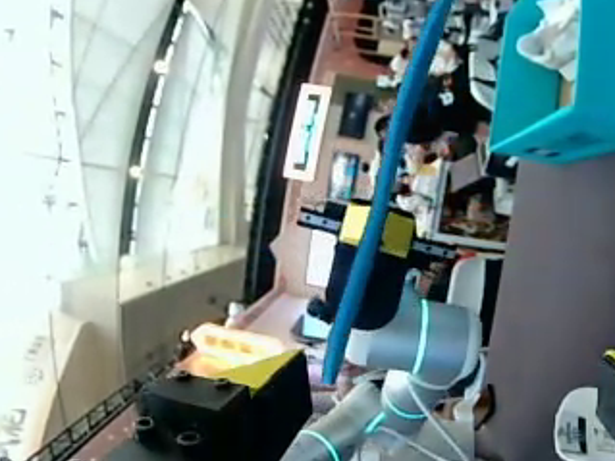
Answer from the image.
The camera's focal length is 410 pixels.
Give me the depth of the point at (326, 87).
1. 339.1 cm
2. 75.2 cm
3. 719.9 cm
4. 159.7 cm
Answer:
3. 719.9 cm
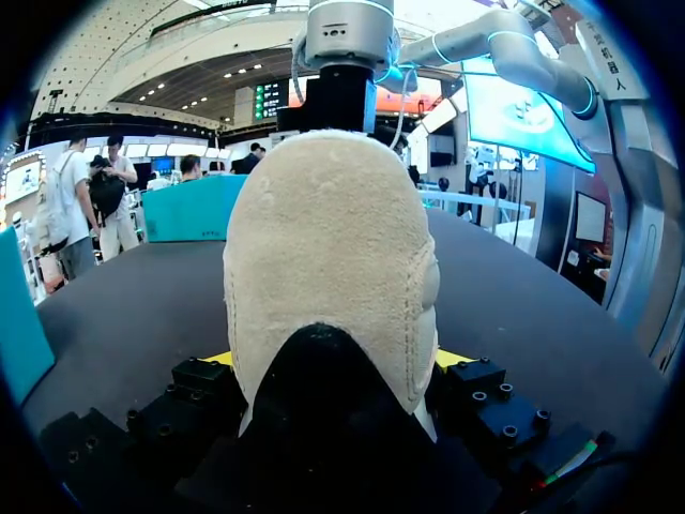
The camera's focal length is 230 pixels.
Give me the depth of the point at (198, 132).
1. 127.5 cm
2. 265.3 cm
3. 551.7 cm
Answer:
3. 551.7 cm
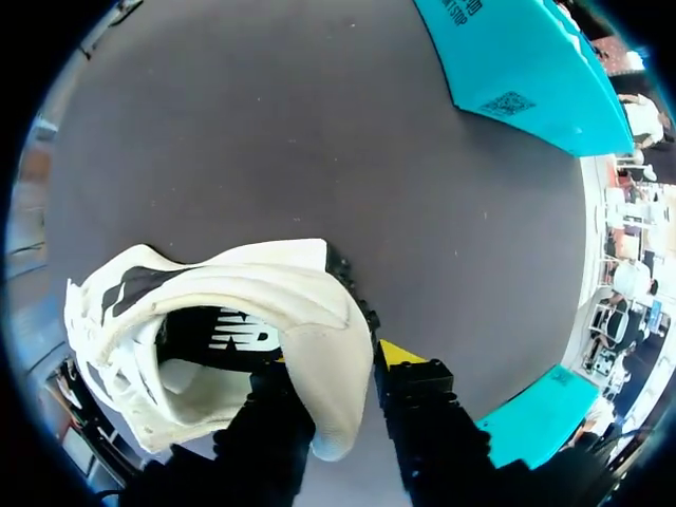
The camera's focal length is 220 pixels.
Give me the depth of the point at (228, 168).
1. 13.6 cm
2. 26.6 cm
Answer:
1. 13.6 cm
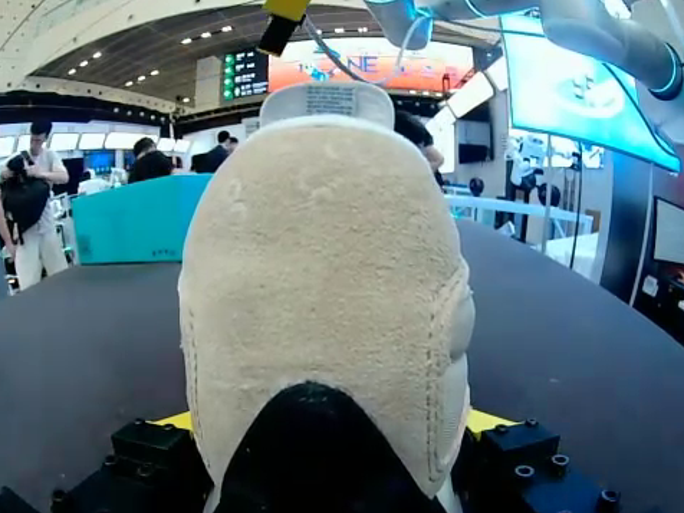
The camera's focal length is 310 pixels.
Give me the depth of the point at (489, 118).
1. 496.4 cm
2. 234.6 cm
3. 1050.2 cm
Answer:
1. 496.4 cm
